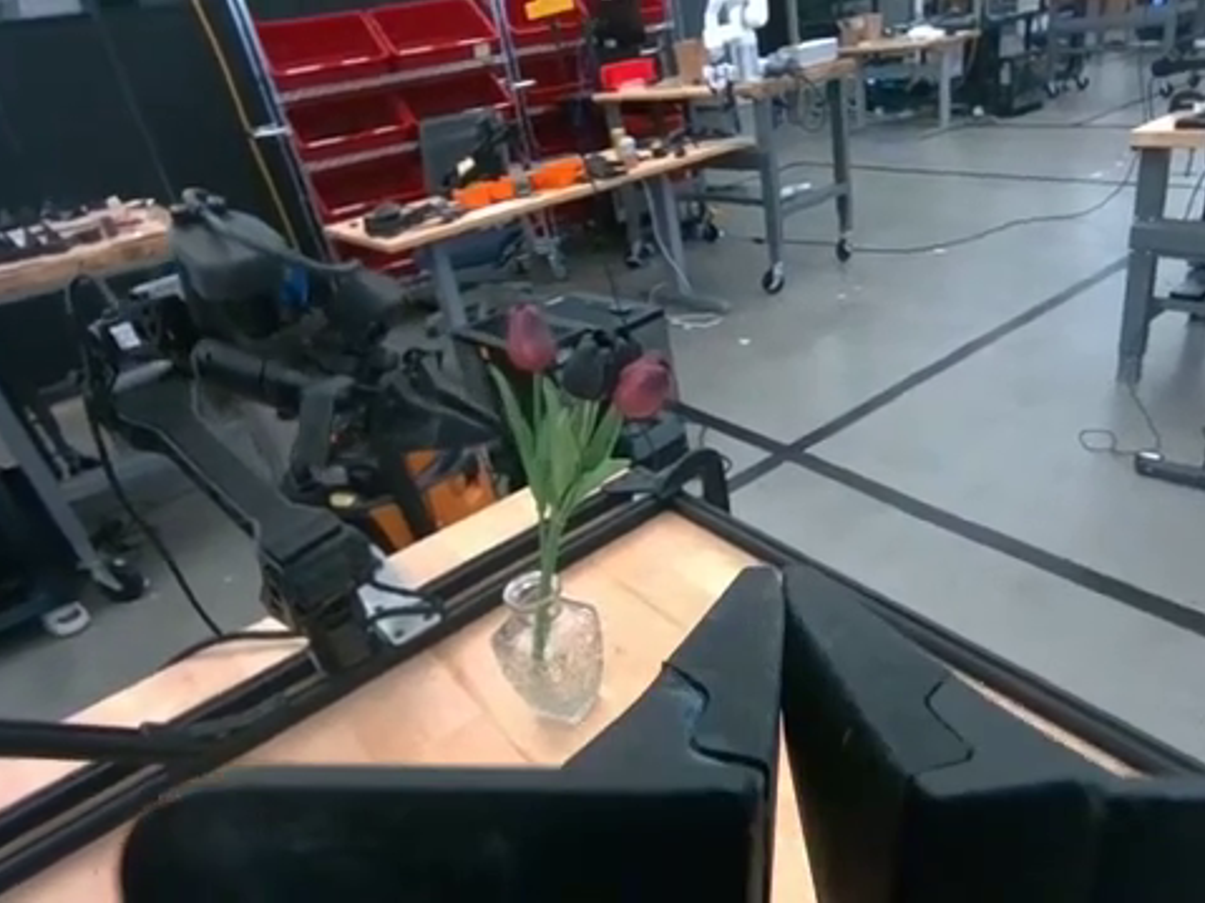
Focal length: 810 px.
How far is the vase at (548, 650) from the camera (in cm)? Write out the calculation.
True size ≈ 9.7 cm
Endpoints: (532, 708), (563, 599)
Size in the image = √((563 - 532)² + (708 - 599)²) = 113 px
Distance from the camera = focal length · true size / size in the image = 810 · 9.7 / 113 = 69.5 cm
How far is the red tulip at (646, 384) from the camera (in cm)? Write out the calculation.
True size ≈ 4.5 cm
Endpoints: (620, 411), (668, 363)
Size in the image = √((668 - 620)² + (411 - 363)²) = 68 px
Distance from the camera = focal length · true size / size in the image = 810 · 4.5 / 68 = 53.6 cm
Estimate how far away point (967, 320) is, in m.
3.476
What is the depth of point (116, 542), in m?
2.676
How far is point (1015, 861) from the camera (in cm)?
4.4
